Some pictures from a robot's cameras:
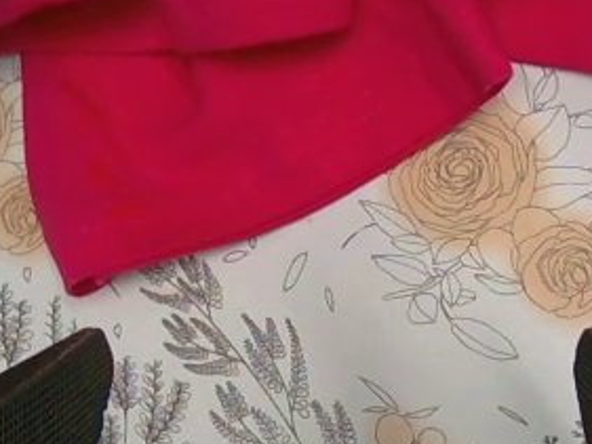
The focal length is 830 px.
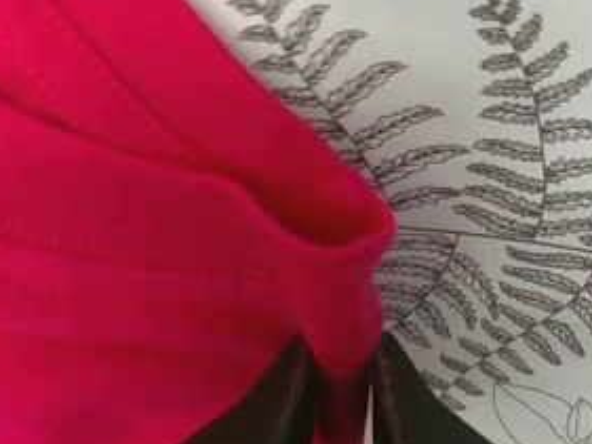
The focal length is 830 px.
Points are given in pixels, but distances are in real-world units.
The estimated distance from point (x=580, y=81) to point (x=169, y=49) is 6.5cm.
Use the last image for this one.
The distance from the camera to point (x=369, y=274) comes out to 13.9cm.
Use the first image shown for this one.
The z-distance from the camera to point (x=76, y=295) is 25.6cm.
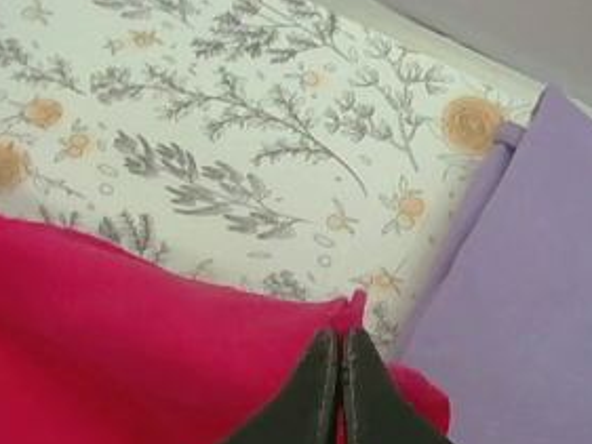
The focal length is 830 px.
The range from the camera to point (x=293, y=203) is 43.3cm.
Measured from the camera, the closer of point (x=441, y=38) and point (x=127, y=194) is point (x=127, y=194).
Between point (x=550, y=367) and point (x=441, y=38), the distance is 24.1cm.
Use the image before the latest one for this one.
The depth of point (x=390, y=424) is 10.0cm.
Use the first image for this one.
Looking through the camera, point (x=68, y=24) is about 27.2cm away.
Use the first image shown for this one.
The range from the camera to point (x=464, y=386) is 22.7cm.
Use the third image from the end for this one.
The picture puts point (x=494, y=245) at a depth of 23.4cm.
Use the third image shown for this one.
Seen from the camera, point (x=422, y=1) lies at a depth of 50.3cm.
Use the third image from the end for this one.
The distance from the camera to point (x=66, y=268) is 25.0cm.
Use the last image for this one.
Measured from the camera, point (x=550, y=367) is 33.6cm away.
